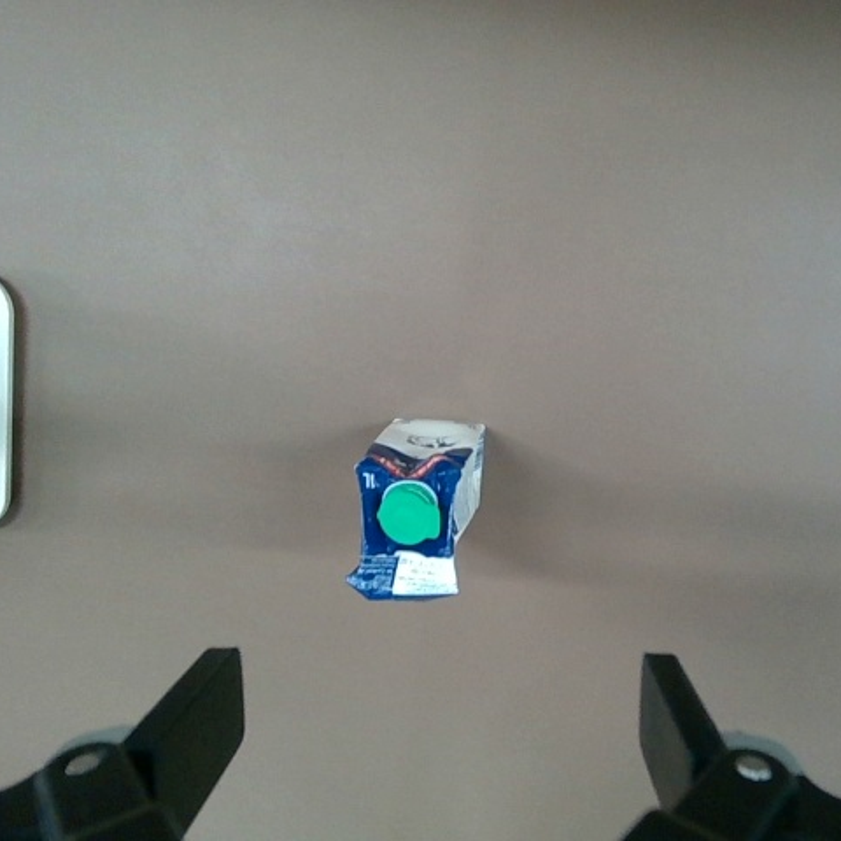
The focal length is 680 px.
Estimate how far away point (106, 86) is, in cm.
52.7
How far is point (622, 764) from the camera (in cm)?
60.3
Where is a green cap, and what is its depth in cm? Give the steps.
Pixel: (409, 515)
Edges: (401, 483), (416, 544)
Apparent span = sqrt((416 - 401)^2 + (544 - 483)^2) = 63 px
Actual span: about 3.7 cm
Distance from the camera = focal length * actual span / apparent span = 680 * 3.7 / 63 = 39.9 cm
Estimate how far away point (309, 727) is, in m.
0.61
